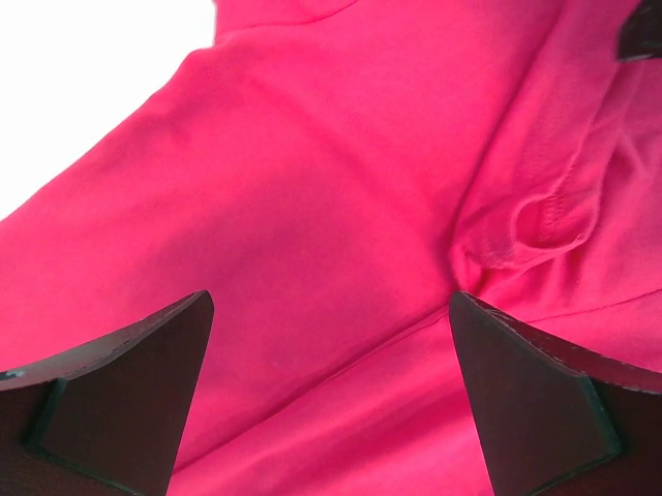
Question: Guess how far the point at (80,149) is from the lens.
[A] 109 millimeters
[B] 211 millimeters
Answer: B

Question: If I'm looking through this camera, how far away is the point at (274,141)?
[A] 109 millimeters
[B] 60 millimeters
[C] 201 millimeters
Answer: C

Question: Depth estimate for the point at (587,151), please.
[A] 188 millimeters
[B] 382 millimeters
[C] 92 millimeters
[D] 45 millimeters
Answer: A

